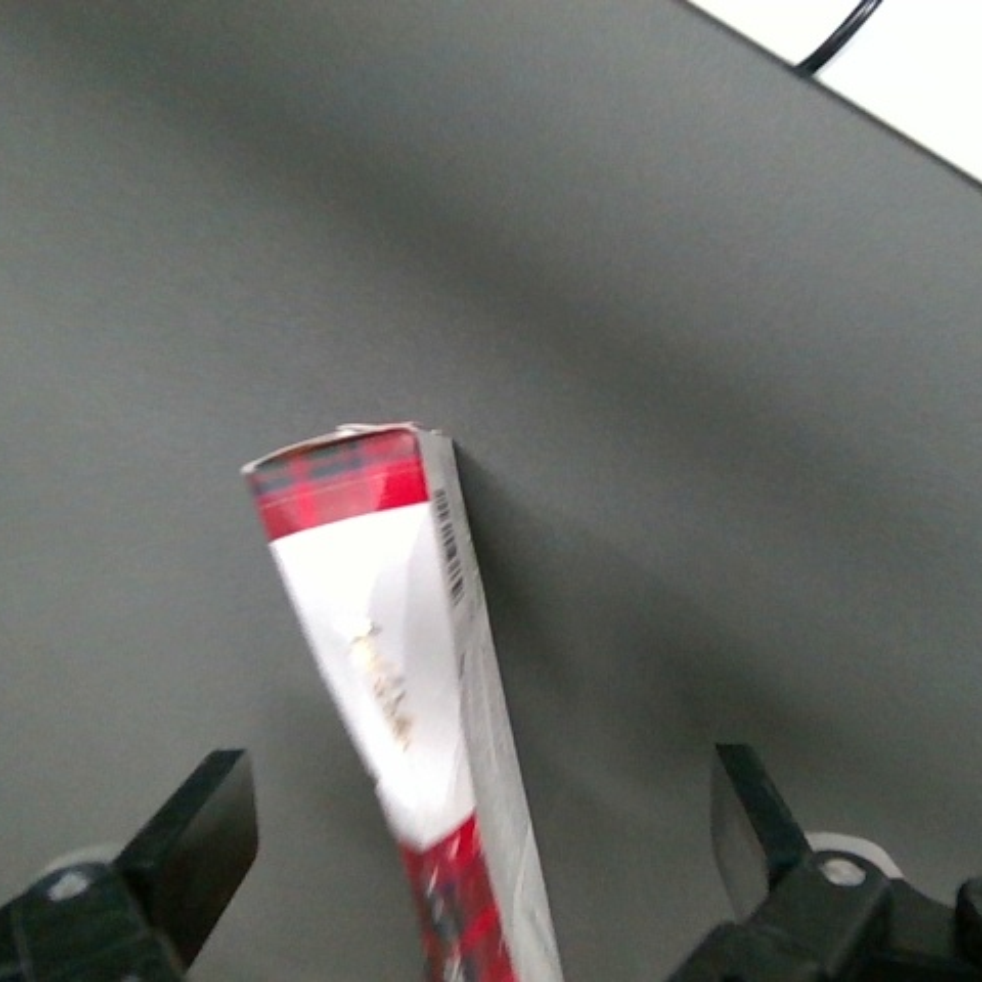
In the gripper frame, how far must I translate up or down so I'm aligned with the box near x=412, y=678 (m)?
Shift 0.013 m up to line up.

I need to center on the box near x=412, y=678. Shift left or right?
The box near x=412, y=678? left.

